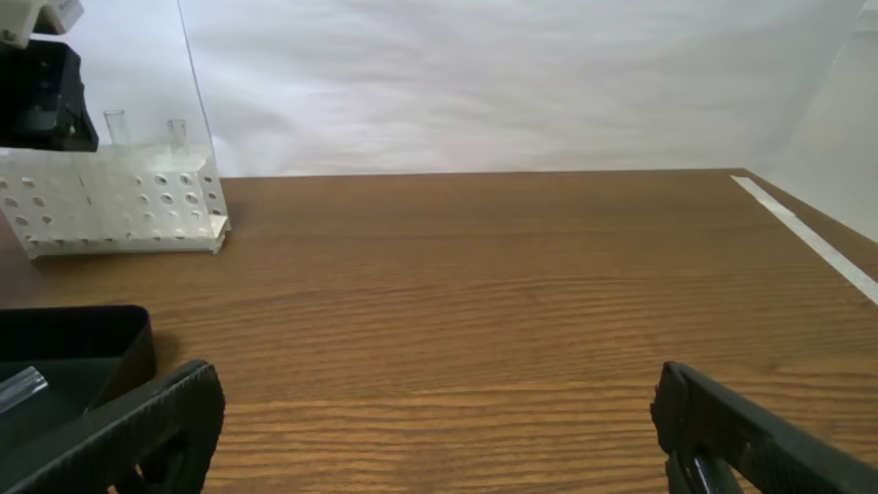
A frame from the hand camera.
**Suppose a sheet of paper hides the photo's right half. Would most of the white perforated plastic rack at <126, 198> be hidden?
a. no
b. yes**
a

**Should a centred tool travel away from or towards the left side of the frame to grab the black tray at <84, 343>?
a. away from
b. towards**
b

